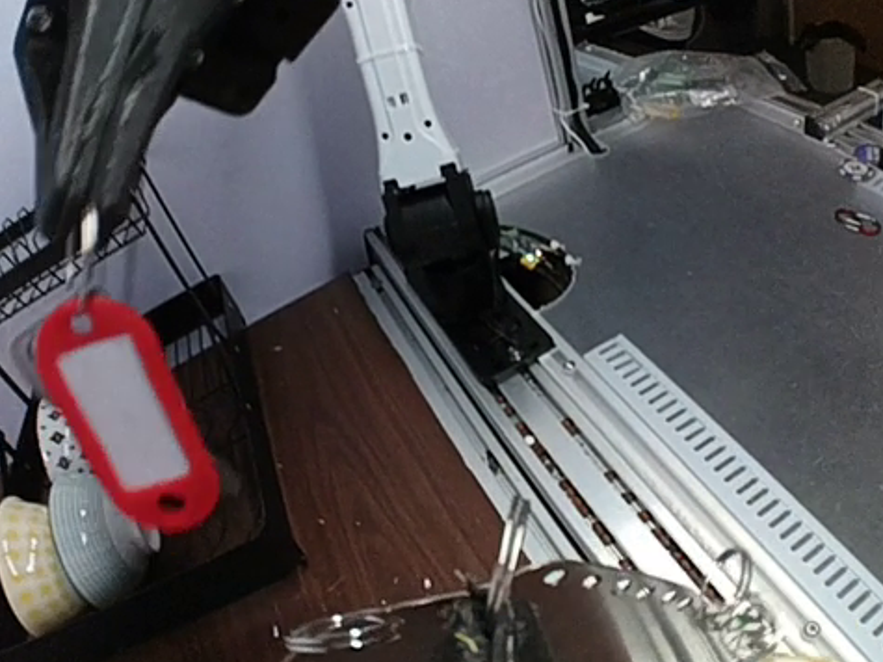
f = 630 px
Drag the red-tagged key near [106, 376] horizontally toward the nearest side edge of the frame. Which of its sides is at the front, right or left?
left
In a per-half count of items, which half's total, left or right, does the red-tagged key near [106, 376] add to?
left
